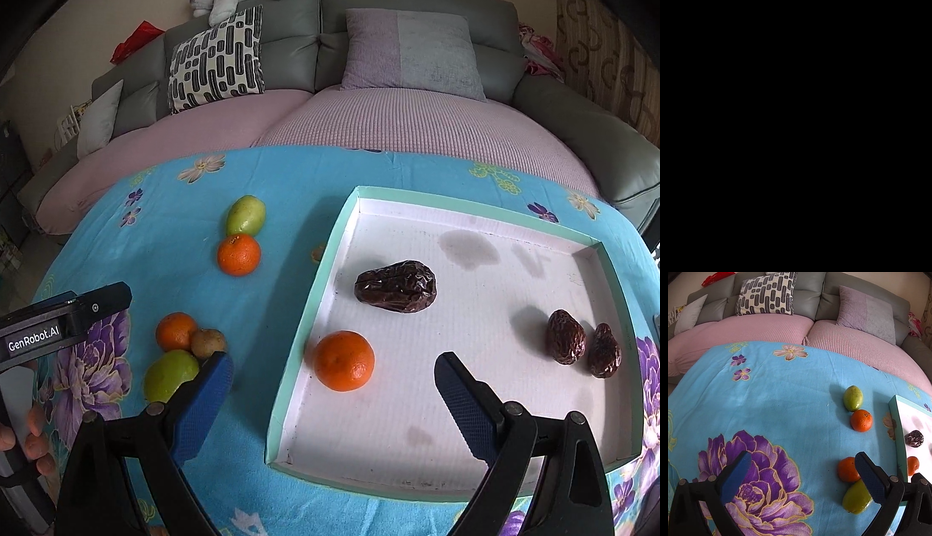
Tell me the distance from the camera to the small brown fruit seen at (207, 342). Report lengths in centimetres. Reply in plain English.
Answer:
The camera is 16.0 centimetres from the small brown fruit seen at (207, 342).
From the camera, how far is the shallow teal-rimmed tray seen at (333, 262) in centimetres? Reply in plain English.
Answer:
The shallow teal-rimmed tray seen at (333, 262) sits about 19.5 centimetres away.
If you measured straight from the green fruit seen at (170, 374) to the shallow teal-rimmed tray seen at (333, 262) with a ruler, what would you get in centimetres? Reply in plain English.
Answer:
~14.1 centimetres
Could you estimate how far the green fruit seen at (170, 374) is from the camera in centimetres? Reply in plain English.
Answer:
About 13.4 centimetres from the camera.
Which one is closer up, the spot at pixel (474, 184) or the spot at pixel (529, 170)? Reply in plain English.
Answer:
Looks like the spot at pixel (474, 184).
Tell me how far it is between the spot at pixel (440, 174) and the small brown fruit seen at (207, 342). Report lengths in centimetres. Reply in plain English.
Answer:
It comes to 30.3 centimetres.
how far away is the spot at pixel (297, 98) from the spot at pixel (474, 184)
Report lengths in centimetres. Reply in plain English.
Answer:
Estimated: 68.2 centimetres.
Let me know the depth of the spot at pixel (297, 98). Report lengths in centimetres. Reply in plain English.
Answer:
The spot at pixel (297, 98) sits about 70.6 centimetres away.
